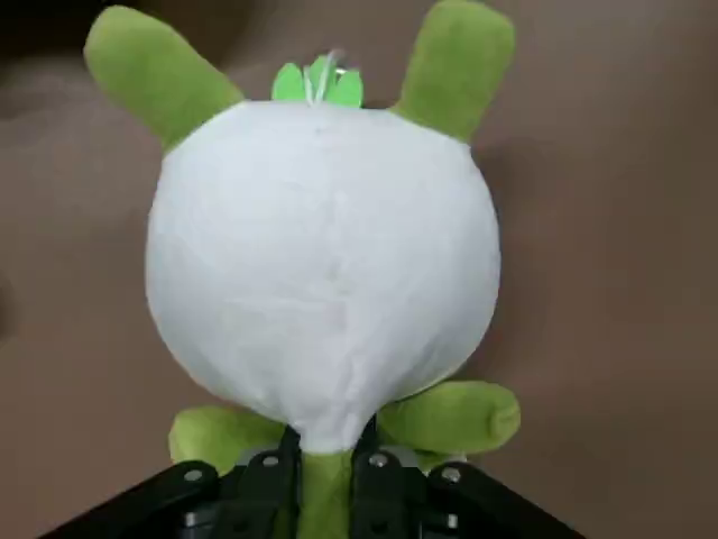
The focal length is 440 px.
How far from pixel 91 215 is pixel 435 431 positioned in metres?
0.190

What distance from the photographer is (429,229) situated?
127mm

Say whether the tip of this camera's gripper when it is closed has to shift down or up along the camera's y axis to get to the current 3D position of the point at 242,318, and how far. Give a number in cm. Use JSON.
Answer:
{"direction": "up", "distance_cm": 4.1}

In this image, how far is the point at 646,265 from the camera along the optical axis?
220 millimetres

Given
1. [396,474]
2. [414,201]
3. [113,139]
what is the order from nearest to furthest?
[396,474], [414,201], [113,139]

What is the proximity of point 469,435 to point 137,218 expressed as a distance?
7.13 inches

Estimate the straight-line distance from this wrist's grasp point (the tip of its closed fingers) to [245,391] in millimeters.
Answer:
43

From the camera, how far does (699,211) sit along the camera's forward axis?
220 mm

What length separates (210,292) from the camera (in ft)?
0.404

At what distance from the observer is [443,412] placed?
0.136 metres

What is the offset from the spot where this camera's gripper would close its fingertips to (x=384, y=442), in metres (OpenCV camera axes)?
(0.016, 0.000, -0.019)

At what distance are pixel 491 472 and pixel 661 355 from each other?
10.6 centimetres

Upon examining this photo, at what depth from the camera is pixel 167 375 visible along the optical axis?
8.48 inches

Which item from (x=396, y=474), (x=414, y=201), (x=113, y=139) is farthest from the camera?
(x=113, y=139)

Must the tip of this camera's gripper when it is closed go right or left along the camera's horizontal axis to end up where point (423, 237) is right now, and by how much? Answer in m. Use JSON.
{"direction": "right", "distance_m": 0.027}

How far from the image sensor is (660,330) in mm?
222

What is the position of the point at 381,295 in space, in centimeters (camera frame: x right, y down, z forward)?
(0.6, 0.7, 12.1)

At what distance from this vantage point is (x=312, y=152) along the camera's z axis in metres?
0.126

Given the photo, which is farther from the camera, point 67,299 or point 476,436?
point 67,299

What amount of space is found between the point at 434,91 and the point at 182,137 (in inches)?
3.15

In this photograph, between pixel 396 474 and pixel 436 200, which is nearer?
pixel 396 474

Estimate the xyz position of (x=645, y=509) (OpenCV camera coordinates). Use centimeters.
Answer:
(14.8, 12.3, 22.4)

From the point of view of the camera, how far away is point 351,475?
11.8 centimetres

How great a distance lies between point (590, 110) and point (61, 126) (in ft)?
0.862

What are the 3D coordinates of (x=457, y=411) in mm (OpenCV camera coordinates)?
(30, 44, 135)

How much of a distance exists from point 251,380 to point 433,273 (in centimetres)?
6.1

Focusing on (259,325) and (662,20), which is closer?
(259,325)
